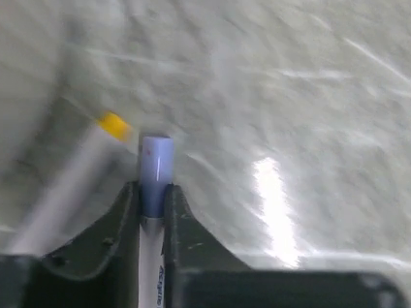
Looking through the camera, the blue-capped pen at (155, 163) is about 14 centimetres away.
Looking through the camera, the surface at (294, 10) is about 16 centimetres away.
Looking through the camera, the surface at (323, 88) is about 16 centimetres away.
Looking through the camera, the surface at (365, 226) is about 17 centimetres away.
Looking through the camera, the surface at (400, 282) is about 18 centimetres away.
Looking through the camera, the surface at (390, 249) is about 17 centimetres away.
